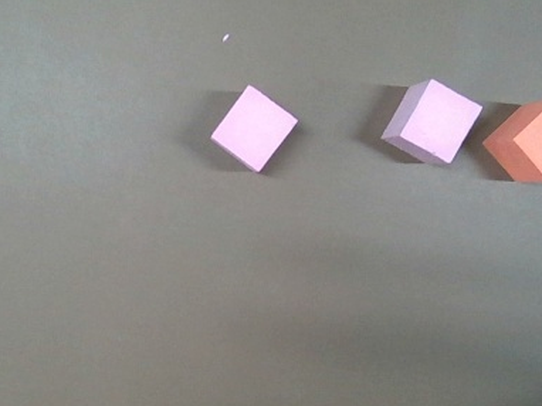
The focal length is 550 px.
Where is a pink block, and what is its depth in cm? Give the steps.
Pixel: (253, 128)
Edge pixels: (233, 155), (273, 102)
Size in pixels = sqrt((273 - 233)^2 + (155 - 102)^2) = 66 px
Actual size: about 6.5 cm
Distance from the camera = focal length * actual size / size in pixels = 550 * 6.5 / 66 = 54.2 cm
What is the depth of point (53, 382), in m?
0.640
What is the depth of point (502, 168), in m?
0.611
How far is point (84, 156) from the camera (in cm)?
60.1
